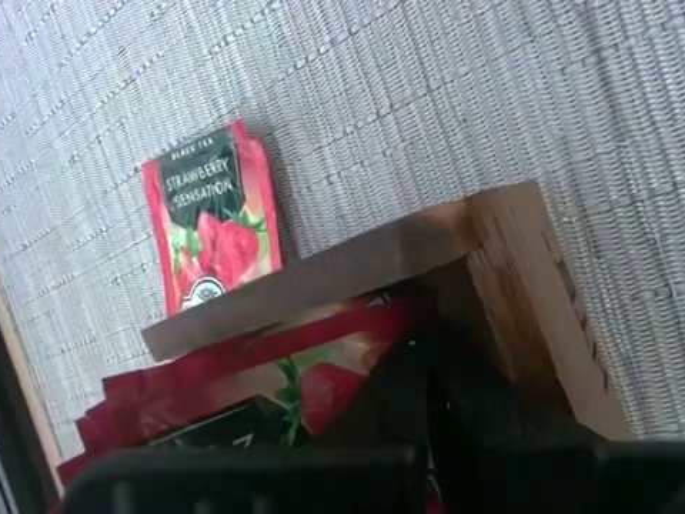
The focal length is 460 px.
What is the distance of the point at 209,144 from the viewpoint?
0.15 metres

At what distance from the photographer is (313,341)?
0.316 feet

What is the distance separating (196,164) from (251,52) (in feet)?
0.14

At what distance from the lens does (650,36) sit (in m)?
0.09

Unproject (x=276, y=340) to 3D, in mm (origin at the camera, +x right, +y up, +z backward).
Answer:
(-14, -17, -97)

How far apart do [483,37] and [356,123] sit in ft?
0.13

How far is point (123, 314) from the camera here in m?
0.20

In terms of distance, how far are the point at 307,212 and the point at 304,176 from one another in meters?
0.01

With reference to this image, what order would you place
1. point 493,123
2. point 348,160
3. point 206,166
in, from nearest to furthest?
point 493,123 → point 348,160 → point 206,166

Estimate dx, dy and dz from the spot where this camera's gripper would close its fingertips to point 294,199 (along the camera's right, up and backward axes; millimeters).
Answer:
(-32, 38, -34)

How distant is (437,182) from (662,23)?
5.7cm

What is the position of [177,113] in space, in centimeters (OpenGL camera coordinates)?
(-5.5, 4.8, -15.9)

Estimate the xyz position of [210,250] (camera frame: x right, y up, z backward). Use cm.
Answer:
(-4.5, 0.2, -16.1)

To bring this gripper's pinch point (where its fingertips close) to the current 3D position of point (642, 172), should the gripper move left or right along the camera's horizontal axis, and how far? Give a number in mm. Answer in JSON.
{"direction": "right", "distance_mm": 46}

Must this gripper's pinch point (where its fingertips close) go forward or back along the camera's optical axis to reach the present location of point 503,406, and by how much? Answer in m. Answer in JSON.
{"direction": "back", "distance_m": 0.043}

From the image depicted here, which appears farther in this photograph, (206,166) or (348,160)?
(206,166)

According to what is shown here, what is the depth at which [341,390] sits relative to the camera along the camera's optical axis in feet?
0.31

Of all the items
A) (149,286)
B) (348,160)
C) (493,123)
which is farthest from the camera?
(149,286)

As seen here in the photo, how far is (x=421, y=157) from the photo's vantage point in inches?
4.66

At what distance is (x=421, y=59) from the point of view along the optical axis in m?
0.11

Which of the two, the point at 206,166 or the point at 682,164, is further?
the point at 206,166

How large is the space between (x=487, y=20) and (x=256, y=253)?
93mm

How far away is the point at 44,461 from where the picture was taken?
261mm

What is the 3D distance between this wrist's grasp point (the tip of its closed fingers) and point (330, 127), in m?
0.06

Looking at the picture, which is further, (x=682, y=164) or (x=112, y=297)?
(x=112, y=297)

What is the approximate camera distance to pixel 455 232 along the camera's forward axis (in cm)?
7.7

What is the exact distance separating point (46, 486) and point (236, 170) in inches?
9.26
